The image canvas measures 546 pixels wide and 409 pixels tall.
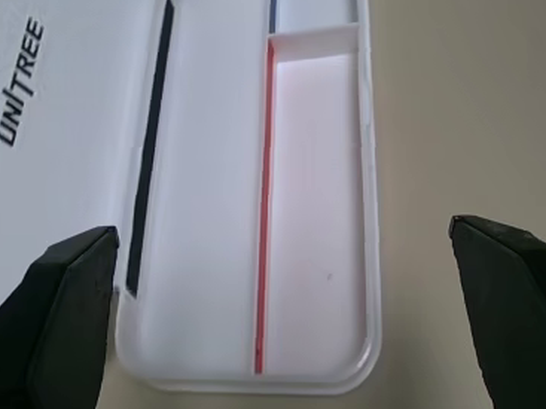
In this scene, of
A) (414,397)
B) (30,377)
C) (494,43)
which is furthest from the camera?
(494,43)

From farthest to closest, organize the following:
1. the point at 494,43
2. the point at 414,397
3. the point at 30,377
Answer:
the point at 494,43, the point at 414,397, the point at 30,377

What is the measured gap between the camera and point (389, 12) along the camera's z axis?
0.833ft

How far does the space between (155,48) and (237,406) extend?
0.148 metres

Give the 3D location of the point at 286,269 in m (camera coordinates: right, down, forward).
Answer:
(0.005, 0.023, 0.207)

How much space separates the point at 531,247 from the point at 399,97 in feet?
0.467

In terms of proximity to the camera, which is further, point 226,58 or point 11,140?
point 226,58

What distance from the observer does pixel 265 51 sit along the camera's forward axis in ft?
0.785

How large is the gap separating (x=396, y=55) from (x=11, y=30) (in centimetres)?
14.8

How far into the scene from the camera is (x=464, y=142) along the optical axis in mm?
221

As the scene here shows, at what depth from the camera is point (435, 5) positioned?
25.2 cm

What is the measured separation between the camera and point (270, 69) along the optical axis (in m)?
0.241

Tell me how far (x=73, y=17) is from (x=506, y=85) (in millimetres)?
169

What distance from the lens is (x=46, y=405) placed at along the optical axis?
80mm

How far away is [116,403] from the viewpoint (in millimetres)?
195

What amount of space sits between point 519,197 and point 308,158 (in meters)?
0.075

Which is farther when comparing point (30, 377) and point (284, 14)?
point (284, 14)

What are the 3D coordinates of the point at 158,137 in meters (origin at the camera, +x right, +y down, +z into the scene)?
(-0.046, -0.027, 0.235)

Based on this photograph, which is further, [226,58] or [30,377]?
[226,58]

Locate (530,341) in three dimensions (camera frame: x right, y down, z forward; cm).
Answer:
(4.0, 2.1, 9.2)

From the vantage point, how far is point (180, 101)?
244mm

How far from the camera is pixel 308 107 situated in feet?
0.771

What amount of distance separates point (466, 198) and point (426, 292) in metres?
0.038
